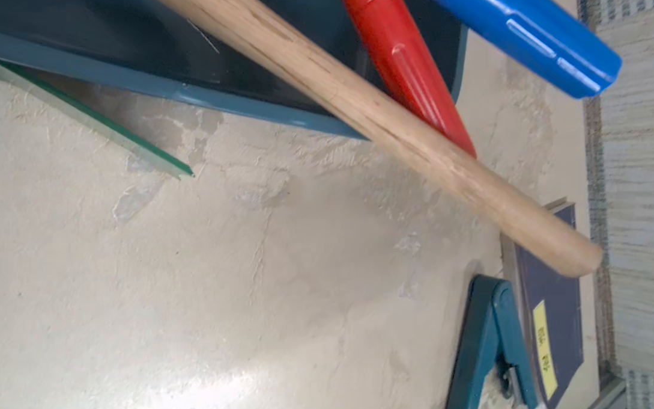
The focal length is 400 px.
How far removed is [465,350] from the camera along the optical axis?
0.40m

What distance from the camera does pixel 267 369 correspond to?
11.04 inches

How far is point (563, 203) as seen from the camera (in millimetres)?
516

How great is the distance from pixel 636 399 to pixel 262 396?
1.993 ft

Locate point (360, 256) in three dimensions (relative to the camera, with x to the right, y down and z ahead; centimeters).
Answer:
(2.3, 3.9, 32.9)

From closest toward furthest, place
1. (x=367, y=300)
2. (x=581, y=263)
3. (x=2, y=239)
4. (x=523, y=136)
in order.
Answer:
1. (x=2, y=239)
2. (x=581, y=263)
3. (x=367, y=300)
4. (x=523, y=136)

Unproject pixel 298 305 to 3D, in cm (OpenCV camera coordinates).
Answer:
(-2.3, 6.9, 29.5)

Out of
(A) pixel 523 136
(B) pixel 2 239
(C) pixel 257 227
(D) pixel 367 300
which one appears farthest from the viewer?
(A) pixel 523 136

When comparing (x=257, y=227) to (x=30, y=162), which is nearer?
(x=30, y=162)

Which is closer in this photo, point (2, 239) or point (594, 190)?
point (2, 239)

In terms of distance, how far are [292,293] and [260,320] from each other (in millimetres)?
30

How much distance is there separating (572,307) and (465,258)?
8.00 inches

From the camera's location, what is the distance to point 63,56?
138 mm

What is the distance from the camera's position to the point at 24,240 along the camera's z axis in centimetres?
18.8

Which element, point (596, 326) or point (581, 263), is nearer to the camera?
point (581, 263)

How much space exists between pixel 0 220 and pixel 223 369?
0.16 metres

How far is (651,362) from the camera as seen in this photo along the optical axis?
61.8 cm

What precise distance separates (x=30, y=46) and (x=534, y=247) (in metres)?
0.26

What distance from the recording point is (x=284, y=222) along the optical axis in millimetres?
286

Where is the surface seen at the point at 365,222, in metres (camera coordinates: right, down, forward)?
(0.027, 0.013, 0.332)

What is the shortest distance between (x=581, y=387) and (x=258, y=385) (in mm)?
482

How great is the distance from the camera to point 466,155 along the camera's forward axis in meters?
0.22

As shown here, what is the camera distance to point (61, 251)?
0.20m
